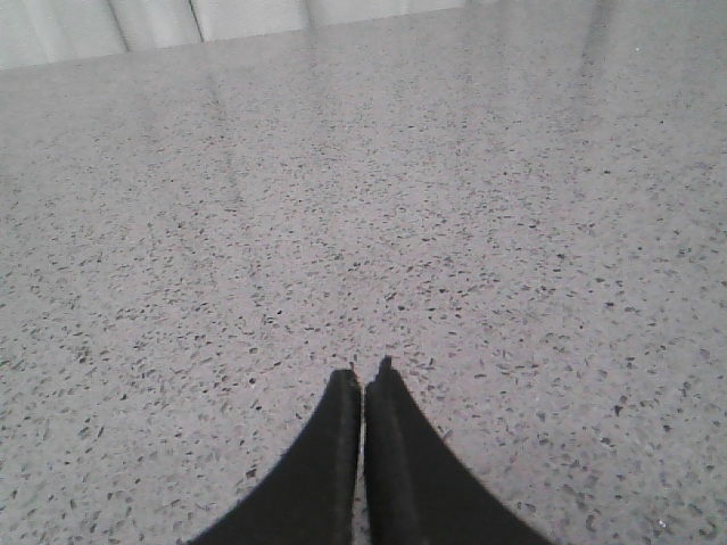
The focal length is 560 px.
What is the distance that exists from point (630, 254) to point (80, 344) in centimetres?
20.4

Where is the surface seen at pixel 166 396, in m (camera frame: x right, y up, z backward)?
(-0.062, -0.039, -0.181)

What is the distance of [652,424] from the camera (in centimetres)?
15.3

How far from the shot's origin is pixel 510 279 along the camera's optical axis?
206 millimetres

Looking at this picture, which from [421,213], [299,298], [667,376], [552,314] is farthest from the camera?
[421,213]

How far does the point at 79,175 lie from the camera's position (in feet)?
1.061

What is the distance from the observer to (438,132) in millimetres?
315

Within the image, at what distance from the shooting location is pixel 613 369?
0.169 meters

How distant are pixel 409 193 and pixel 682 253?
0.115 m

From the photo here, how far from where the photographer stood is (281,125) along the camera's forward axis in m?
0.351

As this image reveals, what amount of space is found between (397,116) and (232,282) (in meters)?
0.170

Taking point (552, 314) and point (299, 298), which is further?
point (299, 298)

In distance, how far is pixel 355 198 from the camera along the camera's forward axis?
0.266 m

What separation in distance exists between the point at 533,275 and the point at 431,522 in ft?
0.502

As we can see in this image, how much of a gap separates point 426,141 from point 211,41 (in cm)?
33.9

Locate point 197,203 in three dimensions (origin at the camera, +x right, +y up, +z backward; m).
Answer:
(-0.083, 0.035, -0.281)

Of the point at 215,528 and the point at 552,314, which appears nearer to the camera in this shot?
the point at 215,528

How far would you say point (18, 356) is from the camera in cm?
20.5

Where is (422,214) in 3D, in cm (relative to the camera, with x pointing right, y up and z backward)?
(2.6, 2.6, -24.8)

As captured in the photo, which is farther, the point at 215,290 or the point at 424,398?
the point at 215,290

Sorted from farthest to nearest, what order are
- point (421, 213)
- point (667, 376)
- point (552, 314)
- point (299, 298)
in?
point (421, 213), point (299, 298), point (552, 314), point (667, 376)

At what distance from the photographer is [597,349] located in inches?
6.92

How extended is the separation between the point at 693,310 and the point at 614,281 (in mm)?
25
